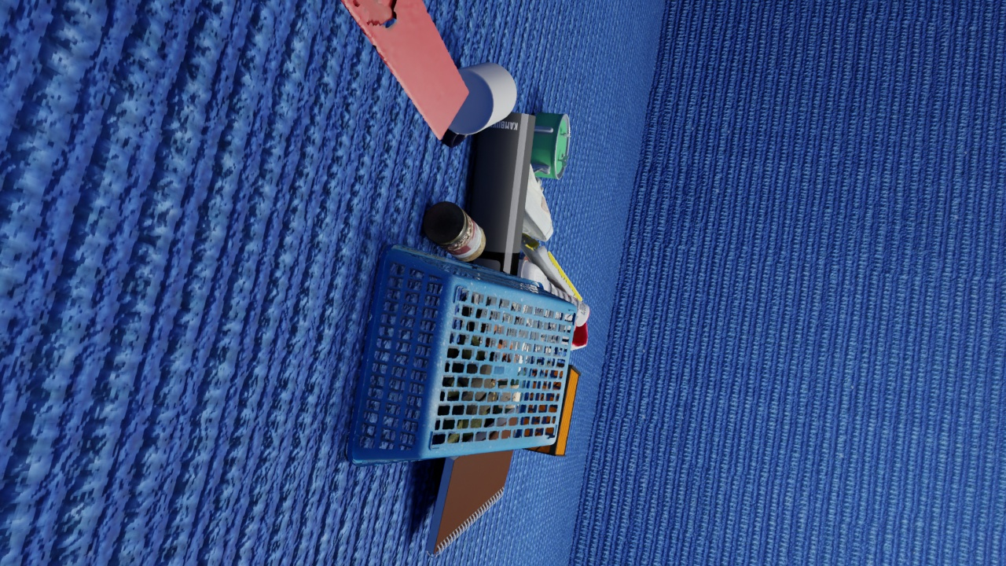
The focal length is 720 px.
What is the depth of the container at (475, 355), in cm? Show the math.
Edge pixels: (363, 352), (570, 352)
Physical size across the view ~ 26.6 cm
Size in the image = 570 - 363 = 207 px
Depth = focal length * physical size / size in the image = 720 * 26.6 / 207 = 92.5 cm
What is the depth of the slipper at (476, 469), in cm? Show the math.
Edge pixels: (488, 376), (476, 515)
Physical size across the view ~ 22.6 cm
Size in the image = sqrt((488 - 476)**2 + (515 - 376)**2) = 140 px
Depth = focal length * physical size / size in the image = 720 * 22.6 / 140 = 116.2 cm
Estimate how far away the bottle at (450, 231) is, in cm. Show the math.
Edge pixels: (426, 210), (484, 250)
Physical size across the view ~ 9.3 cm
Size in the image = sqrt((484 - 426)**2 + (250 - 210)**2) = 70 px
Depth = focal length * physical size / size in the image = 720 * 9.3 / 70 = 95.7 cm
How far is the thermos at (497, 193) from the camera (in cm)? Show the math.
Edge pixels: (518, 112), (500, 271)
Physical size across the view ~ 23.8 cm
Size in the image = sqrt((518 - 500)**2 + (271 - 112)**2) = 160 px
Depth = focal length * physical size / size in the image = 720 * 23.8 / 160 = 107.1 cm
